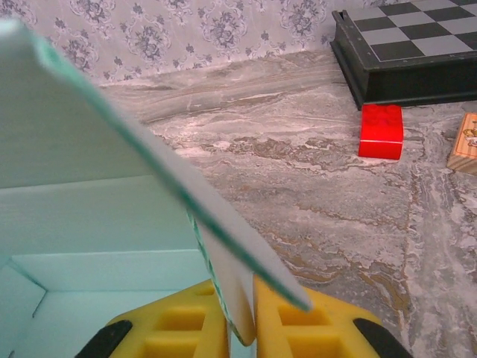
If the small wooden block at pixel (463, 159) drifted to the left in the image and the red block at pixel (381, 138) didn't move, would the two get closer horizontally? Format: JSON
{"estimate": "yes"}

Would shifting the red block at pixel (381, 138) to the left, in the camera's view, reduce its clearance from the small wooden block at pixel (463, 159)? Format: JSON
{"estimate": "no"}

